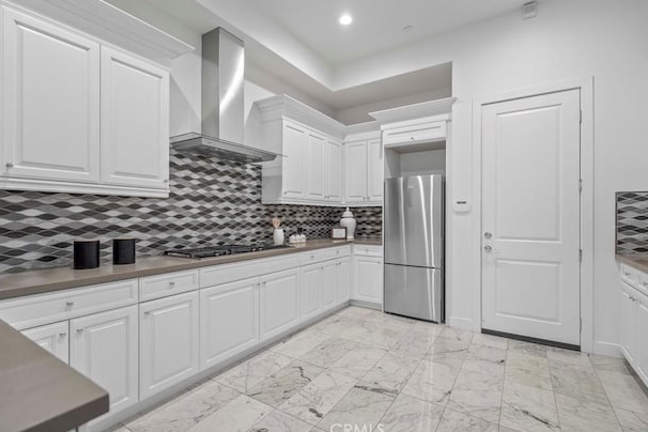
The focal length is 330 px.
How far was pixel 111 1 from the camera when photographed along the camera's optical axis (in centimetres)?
241

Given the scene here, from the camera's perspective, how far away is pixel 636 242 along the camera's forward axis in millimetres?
2766

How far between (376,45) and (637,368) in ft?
12.6

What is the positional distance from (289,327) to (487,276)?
2087mm

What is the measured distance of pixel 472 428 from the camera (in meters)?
1.91

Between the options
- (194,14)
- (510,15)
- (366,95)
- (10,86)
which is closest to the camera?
(10,86)

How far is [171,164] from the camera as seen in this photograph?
2.79m

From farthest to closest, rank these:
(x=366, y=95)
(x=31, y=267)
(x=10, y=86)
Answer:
(x=366, y=95) → (x=31, y=267) → (x=10, y=86)

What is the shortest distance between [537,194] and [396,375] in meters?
2.16

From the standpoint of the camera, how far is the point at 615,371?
8.47 feet

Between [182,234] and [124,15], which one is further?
[182,234]

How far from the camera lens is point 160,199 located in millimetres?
2711

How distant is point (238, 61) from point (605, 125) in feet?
11.0

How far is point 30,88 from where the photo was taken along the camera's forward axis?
5.75 feet

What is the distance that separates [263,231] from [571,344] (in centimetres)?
322

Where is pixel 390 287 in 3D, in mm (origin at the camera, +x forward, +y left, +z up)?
(3988, -810, -861)

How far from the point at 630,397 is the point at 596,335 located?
31.7 inches

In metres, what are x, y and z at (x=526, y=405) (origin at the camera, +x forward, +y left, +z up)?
(2.13, -1.30, -1.22)

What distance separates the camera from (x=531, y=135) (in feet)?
10.4

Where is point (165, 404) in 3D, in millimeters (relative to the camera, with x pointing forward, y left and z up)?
(2129, 1023, -1215)

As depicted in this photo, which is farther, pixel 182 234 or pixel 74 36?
pixel 182 234

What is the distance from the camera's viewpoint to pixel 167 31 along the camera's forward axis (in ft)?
9.06

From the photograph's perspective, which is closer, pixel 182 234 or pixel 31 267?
pixel 31 267
